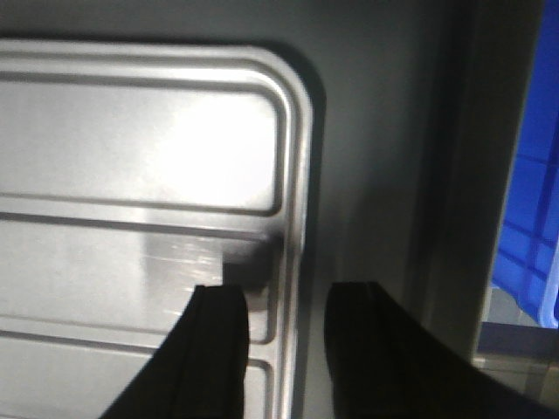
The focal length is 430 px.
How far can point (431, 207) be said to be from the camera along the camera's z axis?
0.130m

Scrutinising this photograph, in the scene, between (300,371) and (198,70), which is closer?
(198,70)

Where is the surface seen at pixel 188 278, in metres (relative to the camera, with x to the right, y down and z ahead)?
(-0.031, 0.028, 0.144)

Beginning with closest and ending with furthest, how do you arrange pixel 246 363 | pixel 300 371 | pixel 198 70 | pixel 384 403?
pixel 384 403 → pixel 246 363 → pixel 198 70 → pixel 300 371

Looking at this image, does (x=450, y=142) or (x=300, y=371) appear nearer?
(x=450, y=142)

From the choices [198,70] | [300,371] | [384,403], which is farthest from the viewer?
[300,371]

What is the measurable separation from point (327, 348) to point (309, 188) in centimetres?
4.9

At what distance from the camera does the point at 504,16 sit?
0.362 feet

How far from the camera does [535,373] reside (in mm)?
212

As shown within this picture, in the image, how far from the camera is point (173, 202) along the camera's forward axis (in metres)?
0.137

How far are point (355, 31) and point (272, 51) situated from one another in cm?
2.4

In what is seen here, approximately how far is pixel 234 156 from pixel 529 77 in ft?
0.271

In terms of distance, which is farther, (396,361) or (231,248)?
(231,248)

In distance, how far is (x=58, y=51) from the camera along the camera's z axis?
0.122 meters

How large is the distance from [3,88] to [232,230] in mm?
84

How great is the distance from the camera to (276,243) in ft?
0.438

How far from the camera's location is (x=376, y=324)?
9.0 centimetres

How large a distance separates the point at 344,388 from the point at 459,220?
0.071m

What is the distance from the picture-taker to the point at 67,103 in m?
0.132

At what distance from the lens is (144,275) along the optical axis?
0.146 m

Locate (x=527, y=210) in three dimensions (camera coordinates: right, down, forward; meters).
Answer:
(0.237, 0.016, 0.412)

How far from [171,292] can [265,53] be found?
84 mm

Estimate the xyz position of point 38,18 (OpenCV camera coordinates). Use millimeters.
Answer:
(-70, -51, 125)
